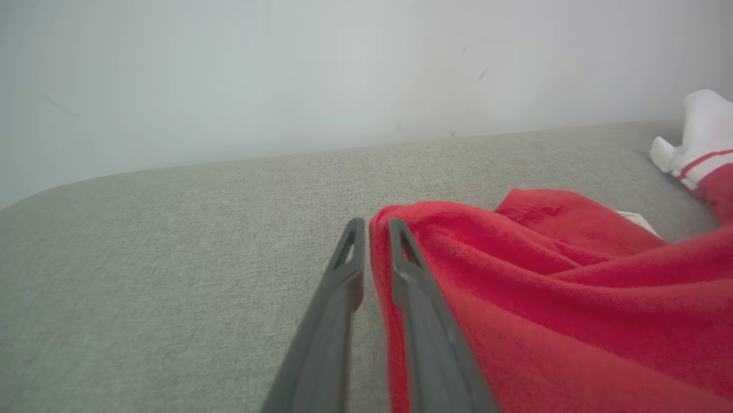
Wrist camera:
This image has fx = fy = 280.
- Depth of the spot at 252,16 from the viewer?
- I'd estimate 31.5 centimeters.
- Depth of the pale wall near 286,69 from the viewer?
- I'd estimate 35.9 centimeters.
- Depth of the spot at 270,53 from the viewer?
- I'd estimate 34.4 centimeters.
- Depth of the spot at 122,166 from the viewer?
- I'd estimate 41.6 centimeters.
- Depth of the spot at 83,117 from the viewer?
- I'd estimate 35.9 centimeters.
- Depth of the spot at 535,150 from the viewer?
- I'd estimate 24.5 centimeters.
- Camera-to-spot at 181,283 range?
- Looks like 14.8 centimeters.
